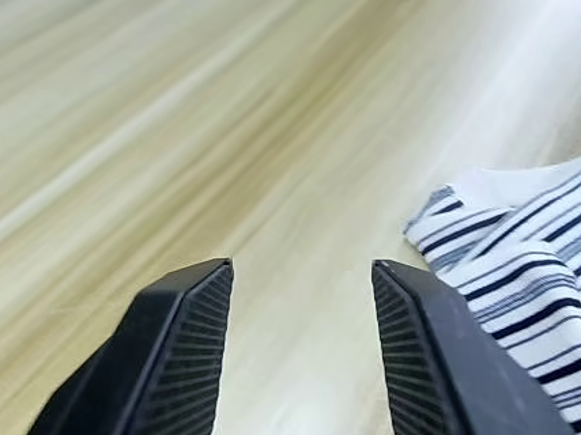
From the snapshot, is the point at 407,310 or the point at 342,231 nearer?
the point at 407,310

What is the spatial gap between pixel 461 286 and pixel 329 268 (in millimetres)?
62

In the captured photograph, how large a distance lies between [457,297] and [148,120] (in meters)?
0.30

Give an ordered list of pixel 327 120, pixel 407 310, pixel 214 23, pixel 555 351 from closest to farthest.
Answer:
pixel 407 310 → pixel 555 351 → pixel 327 120 → pixel 214 23

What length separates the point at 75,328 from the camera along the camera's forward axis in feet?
0.68

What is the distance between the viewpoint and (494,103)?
10.41 inches

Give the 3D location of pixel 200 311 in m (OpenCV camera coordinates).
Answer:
(-0.017, 0.018, 0.077)

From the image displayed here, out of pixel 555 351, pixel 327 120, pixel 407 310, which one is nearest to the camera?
pixel 407 310

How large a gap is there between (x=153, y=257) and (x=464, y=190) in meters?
0.17

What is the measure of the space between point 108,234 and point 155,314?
0.648ft

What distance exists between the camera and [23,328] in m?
0.21

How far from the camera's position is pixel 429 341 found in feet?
0.20

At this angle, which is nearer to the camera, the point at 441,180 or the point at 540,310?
the point at 540,310

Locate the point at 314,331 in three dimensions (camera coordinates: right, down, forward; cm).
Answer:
(1.1, 5.1, 18.2)

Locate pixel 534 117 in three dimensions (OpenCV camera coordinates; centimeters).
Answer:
(14.8, -6.1, 24.8)

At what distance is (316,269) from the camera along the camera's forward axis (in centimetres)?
20.4

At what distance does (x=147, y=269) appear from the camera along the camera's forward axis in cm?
22.5

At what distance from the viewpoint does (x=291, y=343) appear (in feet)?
0.59

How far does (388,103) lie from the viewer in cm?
28.4

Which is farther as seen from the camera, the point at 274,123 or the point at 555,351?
the point at 274,123

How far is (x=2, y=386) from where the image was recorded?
19.4cm

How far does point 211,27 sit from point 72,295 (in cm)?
28.5

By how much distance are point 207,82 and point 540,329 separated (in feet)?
0.96
